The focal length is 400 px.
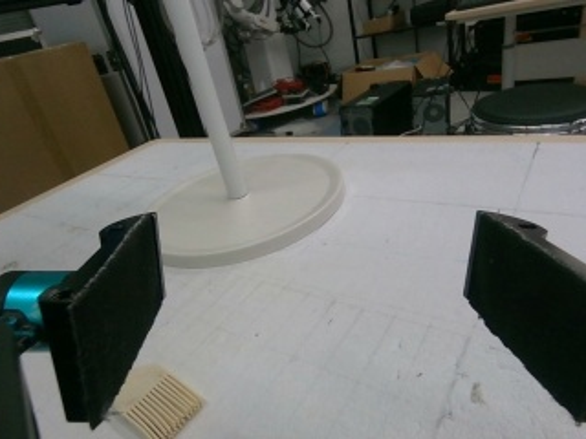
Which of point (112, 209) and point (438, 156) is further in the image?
point (112, 209)

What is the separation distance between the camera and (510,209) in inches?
11.69

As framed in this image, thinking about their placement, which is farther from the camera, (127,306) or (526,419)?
(526,419)

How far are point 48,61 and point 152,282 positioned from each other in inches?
87.92

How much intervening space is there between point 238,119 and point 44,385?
283.5 cm

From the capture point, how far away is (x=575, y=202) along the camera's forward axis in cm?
28.7

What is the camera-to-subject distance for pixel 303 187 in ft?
1.251

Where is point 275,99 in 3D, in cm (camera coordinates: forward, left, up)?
(312.8, 14.1, 94.5)

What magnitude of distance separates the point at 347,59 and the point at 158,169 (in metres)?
3.300

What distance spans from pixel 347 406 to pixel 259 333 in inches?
2.84

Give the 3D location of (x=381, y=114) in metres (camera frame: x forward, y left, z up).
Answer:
(1.756, -0.385, 0.460)

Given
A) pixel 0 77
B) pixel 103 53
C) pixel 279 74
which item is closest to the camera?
pixel 0 77

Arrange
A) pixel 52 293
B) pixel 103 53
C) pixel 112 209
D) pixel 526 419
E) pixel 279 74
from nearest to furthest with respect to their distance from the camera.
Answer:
pixel 52 293
pixel 526 419
pixel 112 209
pixel 103 53
pixel 279 74

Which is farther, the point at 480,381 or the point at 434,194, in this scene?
the point at 434,194

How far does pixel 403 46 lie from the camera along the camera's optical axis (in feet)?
10.768

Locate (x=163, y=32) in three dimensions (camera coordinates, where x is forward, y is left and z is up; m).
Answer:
(1.434, 0.476, 0.691)

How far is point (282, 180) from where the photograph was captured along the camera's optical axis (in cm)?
40.7

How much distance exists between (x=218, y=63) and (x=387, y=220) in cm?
266.0

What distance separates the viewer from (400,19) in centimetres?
307.2

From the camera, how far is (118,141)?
7.110 ft

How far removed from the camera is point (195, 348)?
0.239 m

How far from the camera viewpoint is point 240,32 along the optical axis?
118.05 inches

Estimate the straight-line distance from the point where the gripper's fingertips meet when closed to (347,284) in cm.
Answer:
15.7

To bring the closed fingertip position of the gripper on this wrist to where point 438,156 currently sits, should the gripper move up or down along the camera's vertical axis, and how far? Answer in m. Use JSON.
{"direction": "up", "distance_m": 0.069}

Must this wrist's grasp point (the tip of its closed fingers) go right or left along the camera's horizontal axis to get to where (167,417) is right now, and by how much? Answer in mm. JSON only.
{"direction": "left", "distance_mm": 65}

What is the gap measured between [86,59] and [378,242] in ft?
7.228

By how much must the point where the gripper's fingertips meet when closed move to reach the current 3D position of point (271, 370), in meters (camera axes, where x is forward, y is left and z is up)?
(0.100, 0.015, -0.075)
